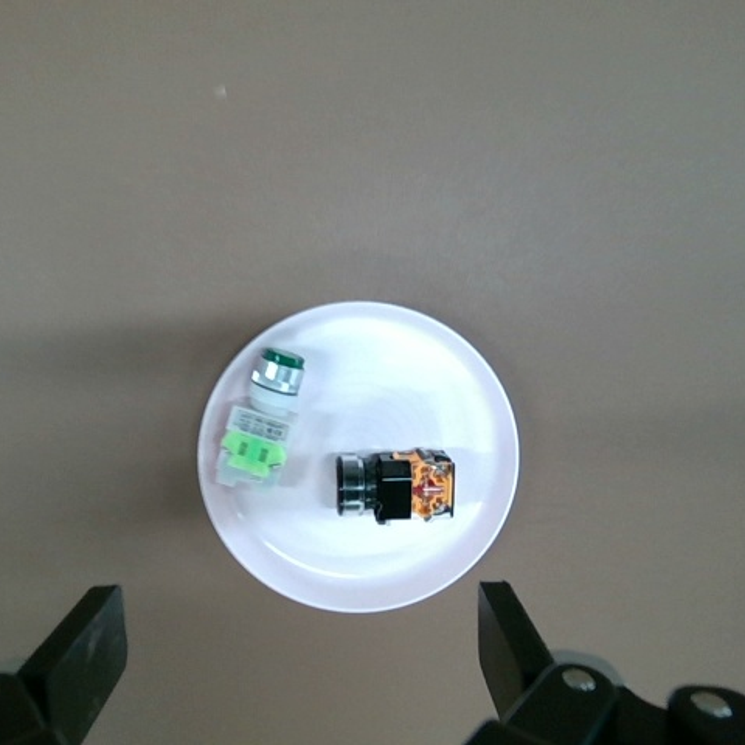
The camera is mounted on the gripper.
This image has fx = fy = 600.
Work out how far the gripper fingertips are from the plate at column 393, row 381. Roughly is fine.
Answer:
0.20 metres
